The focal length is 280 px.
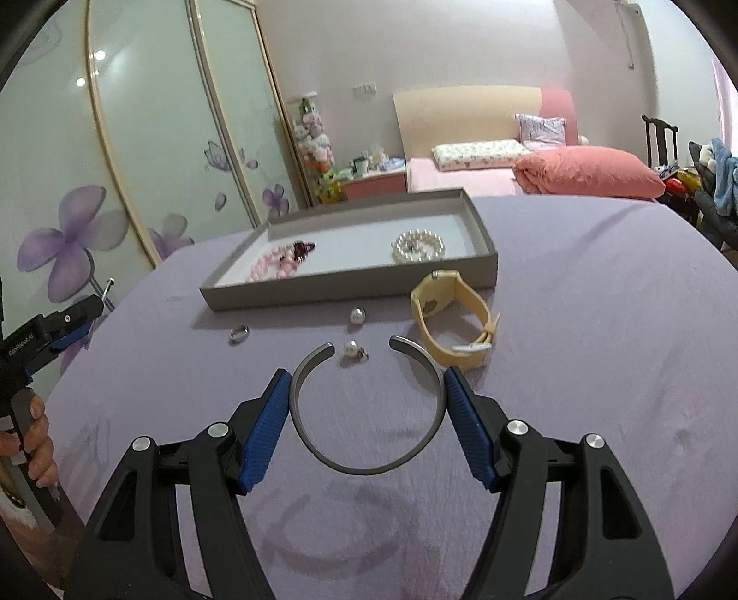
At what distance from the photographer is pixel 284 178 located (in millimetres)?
1965

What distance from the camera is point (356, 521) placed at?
0.385 ft

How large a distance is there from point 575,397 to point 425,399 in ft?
0.33

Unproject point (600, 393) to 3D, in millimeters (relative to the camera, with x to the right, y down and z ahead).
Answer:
(152, 61, 133)

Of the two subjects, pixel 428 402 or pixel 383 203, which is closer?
pixel 428 402

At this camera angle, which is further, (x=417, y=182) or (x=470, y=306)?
(x=417, y=182)

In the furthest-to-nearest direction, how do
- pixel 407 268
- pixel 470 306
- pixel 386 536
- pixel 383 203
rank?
pixel 383 203 > pixel 407 268 > pixel 470 306 > pixel 386 536

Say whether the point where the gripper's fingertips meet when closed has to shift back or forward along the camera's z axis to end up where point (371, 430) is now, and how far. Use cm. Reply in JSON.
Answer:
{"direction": "forward", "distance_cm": 3.4}

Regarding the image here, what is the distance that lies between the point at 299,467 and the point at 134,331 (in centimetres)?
38.3

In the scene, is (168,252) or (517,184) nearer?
(168,252)

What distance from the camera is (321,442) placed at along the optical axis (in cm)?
16.2

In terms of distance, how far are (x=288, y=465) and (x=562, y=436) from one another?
167mm

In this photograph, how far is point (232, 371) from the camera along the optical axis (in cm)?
22.9

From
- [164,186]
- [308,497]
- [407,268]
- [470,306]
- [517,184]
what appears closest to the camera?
[308,497]

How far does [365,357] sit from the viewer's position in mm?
213

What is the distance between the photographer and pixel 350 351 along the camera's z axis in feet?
0.70

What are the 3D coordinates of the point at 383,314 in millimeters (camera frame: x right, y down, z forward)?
(13, 12, 249)

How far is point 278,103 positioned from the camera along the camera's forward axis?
1813 mm

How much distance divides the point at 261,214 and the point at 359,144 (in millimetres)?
995

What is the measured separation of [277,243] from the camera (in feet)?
1.44

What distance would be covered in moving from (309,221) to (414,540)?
43.8cm

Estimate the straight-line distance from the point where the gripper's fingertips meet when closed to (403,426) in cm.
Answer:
5.5

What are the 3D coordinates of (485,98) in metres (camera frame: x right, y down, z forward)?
(0.868, -1.500, 1.593)

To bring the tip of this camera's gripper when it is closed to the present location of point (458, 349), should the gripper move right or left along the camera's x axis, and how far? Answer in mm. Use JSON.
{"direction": "right", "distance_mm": 55}

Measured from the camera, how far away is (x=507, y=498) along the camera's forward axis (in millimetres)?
46

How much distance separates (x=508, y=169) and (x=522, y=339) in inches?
68.07

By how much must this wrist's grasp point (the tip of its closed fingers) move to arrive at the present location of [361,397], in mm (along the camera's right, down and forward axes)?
(-6, 29, 55)
